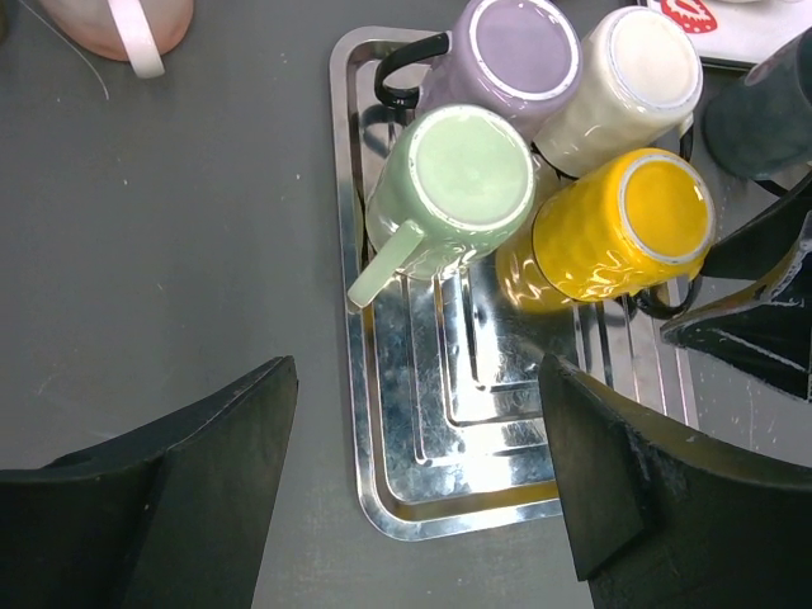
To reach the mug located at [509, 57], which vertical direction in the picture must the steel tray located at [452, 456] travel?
up
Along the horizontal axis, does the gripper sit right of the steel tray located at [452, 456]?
no
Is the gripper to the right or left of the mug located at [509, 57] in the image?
left
